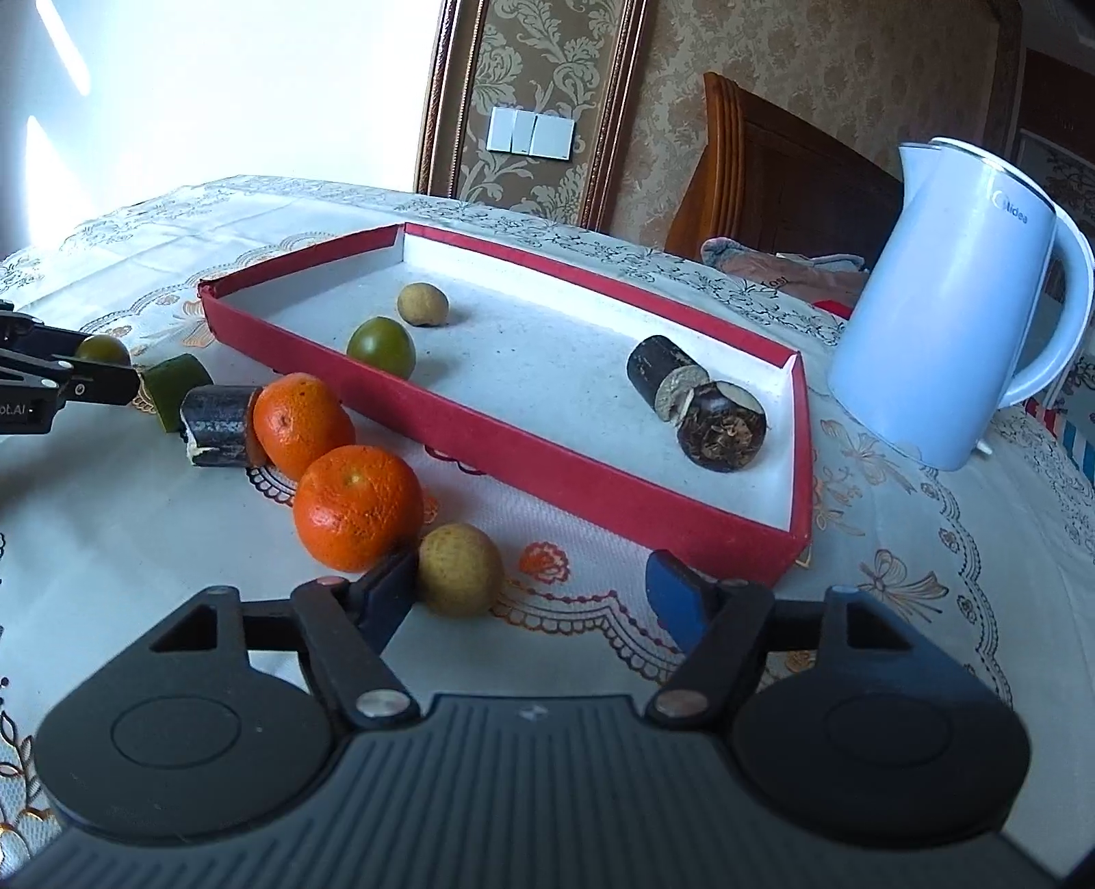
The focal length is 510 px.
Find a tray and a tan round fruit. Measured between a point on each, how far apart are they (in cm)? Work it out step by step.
Tray: at (519, 390), depth ≈ 26.7 cm
Tan round fruit: at (462, 572), depth ≈ 13.9 cm
Offset across the image ≈ 6.3 cm
Depth offset = 26.7 − 13.9 = 12.8 cm
Straight-line distance = √(offset across the image² + depth offset²) = √(6.3² + 12.8²) = 14.3 cm
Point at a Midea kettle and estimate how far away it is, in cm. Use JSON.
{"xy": [933, 338], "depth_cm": 27.1}
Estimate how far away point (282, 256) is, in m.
0.294
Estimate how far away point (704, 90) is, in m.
0.988
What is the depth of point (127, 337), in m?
0.250
